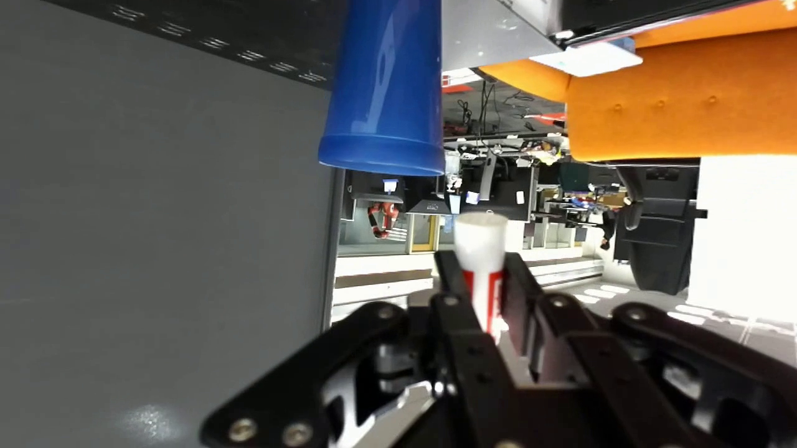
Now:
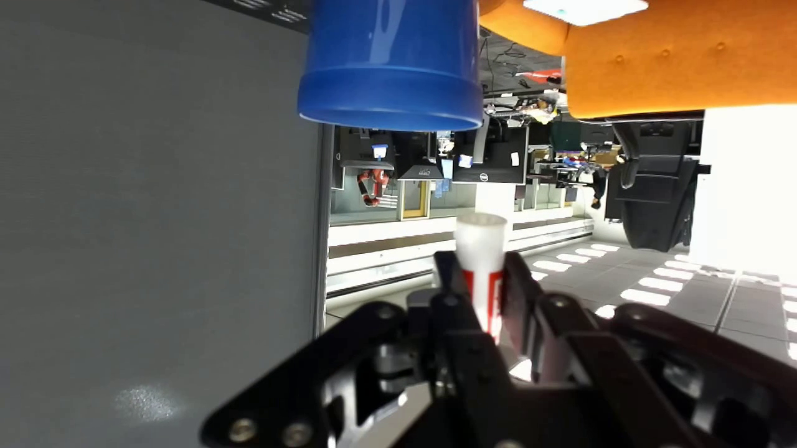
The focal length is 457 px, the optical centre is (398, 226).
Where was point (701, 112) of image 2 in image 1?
[697, 159]
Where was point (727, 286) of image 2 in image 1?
[740, 333]
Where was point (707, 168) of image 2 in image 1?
[704, 212]
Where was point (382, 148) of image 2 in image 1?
[392, 182]
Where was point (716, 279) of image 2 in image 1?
[729, 325]
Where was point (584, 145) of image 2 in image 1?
[592, 187]
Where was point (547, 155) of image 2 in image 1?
[556, 195]
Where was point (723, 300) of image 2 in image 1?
hidden
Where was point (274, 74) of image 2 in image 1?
[296, 119]
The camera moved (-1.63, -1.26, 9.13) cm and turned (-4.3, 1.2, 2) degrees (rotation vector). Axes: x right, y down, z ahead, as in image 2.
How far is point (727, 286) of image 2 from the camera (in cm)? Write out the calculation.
In image 1: (740, 333)
Lens distortion: small
With the camera's turn undone = (740, 333) rotated by (4.3, -1.2, -2) degrees = (724, 285)
Parallax in x = 724 - 727 = -3 px, too small to triangulate
Estimated depth: about 605.6 cm
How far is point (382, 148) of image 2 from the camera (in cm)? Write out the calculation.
In image 1: (392, 182)
Lens distortion: small
With the camera's turn undone = (392, 182) rotated by (4.3, -1.2, -2) degrees = (380, 147)
Parallax in x = 380 - 382 = -2 px, too small to triangulate
Estimated depth: about 406.7 cm
